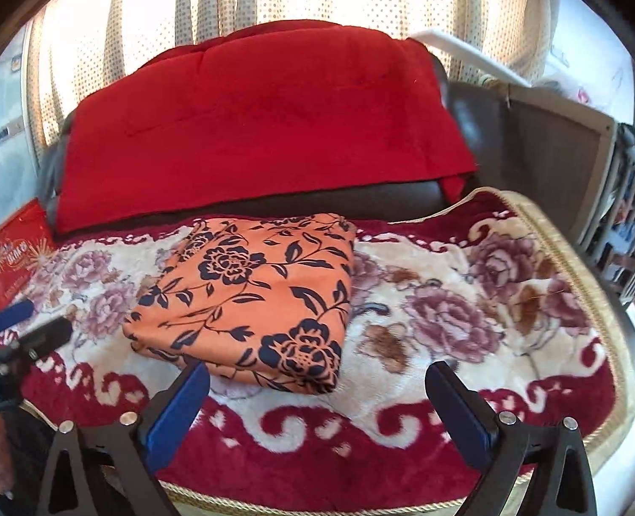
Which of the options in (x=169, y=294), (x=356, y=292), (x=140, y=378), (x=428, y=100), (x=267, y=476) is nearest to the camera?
(x=267, y=476)

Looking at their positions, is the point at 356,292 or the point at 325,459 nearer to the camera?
the point at 325,459

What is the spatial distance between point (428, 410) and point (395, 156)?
49.2 centimetres

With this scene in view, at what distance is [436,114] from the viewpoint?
47.8cm

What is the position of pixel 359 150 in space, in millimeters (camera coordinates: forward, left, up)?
(525, -91, 236)

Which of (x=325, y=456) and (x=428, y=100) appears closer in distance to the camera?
(x=325, y=456)

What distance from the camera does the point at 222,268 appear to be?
312 millimetres

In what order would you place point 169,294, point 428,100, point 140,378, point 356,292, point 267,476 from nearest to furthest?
point 267,476, point 140,378, point 169,294, point 356,292, point 428,100

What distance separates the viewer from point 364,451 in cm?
18.5

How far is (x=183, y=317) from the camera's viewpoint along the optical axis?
25.1cm

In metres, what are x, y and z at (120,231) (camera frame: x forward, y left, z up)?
(0.540, 0.522, 0.085)

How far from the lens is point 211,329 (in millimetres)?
234

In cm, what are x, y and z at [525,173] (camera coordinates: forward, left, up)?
(53.0, -58.5, 25.7)

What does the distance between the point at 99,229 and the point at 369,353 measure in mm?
754

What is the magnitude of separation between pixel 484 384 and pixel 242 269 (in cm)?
32.4

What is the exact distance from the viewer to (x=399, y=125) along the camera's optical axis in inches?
19.78

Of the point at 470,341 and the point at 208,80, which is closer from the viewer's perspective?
the point at 470,341

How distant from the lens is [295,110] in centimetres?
51.6

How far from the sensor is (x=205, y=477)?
15.5cm

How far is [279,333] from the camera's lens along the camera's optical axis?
23.2cm

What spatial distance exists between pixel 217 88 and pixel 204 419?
672mm

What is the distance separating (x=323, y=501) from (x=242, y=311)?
204mm

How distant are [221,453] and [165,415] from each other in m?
0.18
